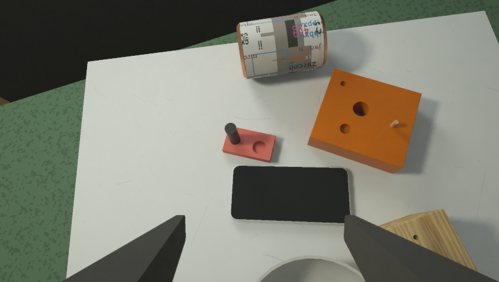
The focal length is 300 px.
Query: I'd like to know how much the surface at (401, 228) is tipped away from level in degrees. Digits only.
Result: 0
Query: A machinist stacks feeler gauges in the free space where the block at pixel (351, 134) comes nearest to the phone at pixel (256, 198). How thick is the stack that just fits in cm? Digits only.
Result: 1.5
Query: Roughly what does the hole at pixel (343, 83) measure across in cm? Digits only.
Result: 0.8
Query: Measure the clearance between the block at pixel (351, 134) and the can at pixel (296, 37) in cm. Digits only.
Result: 1.4
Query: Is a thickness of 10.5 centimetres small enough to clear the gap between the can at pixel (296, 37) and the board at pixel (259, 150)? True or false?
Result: false
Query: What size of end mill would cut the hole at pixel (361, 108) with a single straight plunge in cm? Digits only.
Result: 2.0
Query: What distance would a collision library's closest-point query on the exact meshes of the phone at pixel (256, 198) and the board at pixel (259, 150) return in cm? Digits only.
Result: 0.4
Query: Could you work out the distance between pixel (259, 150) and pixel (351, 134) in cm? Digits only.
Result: 11.6
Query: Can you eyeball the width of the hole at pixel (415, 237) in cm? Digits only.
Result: 0.5
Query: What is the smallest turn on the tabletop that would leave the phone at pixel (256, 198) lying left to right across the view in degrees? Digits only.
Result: 2
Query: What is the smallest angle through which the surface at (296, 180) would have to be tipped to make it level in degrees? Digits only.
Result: 0
